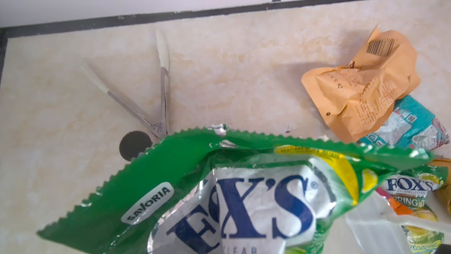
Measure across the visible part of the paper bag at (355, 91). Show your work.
Actual span ≈ 22.2 cm
Edges: (321, 114), (416, 52)
Span in the image = √((416 − 321)² + (114 − 52)²) = 113 px
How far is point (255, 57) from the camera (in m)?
0.46
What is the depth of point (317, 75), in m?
0.36
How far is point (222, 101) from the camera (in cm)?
42.6
